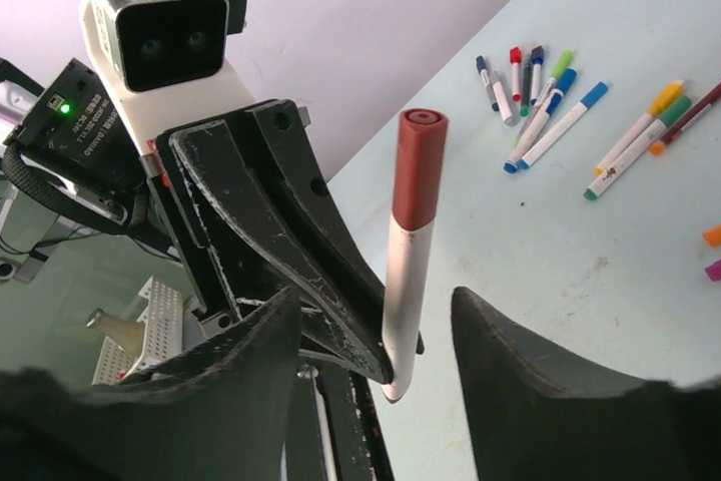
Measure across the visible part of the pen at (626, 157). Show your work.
Physical size ~ 12.4 cm
Opposite edges: (586, 197), (688, 97)
Size in pixels = sqrt((688 - 586)**2 + (197 - 97)**2) = 143 px
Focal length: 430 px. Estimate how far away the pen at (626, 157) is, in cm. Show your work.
Distance = focal length * physical size / size in pixels = 430 * 12.4 / 143 = 37.3 cm
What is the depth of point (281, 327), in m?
0.11
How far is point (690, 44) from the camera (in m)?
0.42
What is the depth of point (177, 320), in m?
0.95
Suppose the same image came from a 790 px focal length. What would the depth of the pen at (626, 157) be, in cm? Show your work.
Distance = focal length * physical size / size in pixels = 790 * 12.4 / 143 = 68.5 cm
